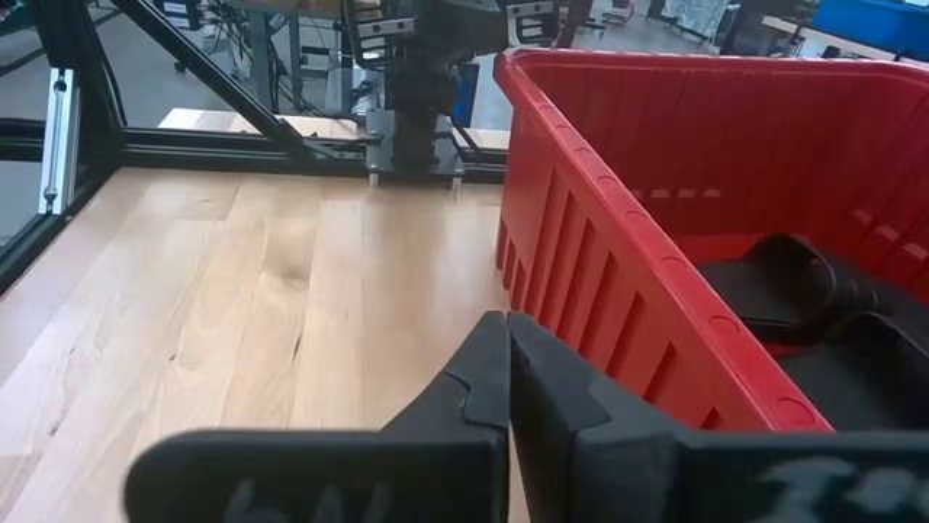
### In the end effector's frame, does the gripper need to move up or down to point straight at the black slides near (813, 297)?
down

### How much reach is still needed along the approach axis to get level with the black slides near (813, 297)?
27.4 cm

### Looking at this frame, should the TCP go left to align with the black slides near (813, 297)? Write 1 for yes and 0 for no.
0

